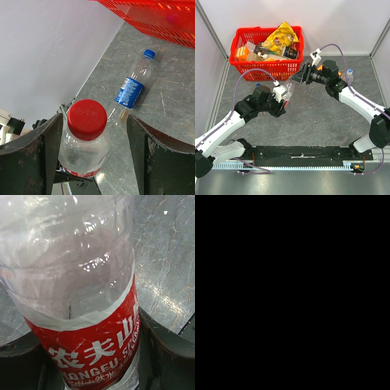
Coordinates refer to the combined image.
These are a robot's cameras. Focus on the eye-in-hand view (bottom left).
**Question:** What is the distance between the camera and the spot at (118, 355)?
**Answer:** roughly 8.8 cm

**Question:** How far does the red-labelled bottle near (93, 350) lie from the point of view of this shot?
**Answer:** roughly 8.0 cm

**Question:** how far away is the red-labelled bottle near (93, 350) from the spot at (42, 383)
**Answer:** roughly 2.2 cm

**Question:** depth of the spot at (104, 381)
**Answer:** roughly 9.5 cm

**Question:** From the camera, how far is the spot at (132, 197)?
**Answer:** roughly 30.4 cm

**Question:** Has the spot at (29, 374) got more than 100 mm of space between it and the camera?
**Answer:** nope

